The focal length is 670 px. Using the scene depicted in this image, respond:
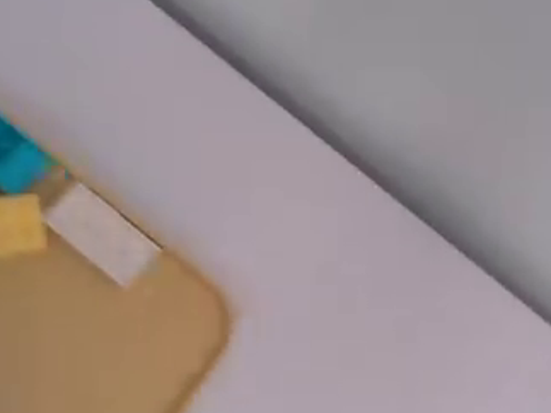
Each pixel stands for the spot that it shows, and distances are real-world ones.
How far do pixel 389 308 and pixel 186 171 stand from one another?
0.167 m

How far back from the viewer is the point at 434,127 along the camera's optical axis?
0.436 m

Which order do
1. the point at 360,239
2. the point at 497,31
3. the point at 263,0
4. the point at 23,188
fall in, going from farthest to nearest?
1. the point at 360,239
2. the point at 263,0
3. the point at 23,188
4. the point at 497,31

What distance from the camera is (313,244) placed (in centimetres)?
45.5

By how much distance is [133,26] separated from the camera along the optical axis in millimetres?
461

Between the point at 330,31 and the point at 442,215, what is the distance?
16.9 centimetres

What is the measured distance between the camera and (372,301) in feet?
1.497

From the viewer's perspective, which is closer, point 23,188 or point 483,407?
point 23,188

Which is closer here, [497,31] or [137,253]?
[497,31]

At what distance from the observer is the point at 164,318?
40.7cm

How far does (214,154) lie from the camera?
0.452 metres

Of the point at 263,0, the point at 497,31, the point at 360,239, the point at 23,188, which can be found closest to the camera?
the point at 497,31

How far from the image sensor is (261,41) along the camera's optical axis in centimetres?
46.7

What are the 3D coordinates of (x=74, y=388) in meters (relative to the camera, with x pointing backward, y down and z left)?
(-0.381, 0.103, 0.114)

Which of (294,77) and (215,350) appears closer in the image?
(215,350)

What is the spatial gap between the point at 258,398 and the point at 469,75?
0.234 m

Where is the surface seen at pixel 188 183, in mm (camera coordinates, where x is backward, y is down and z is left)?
(-440, -15, 57)

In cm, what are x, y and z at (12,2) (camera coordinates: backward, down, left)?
(-43.9, -13.3, 17.1)

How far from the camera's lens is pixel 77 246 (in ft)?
1.291

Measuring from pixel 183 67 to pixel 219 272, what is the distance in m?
0.145

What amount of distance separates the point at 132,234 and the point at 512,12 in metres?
0.248

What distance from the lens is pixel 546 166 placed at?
16.00 inches

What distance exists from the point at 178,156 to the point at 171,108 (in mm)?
34
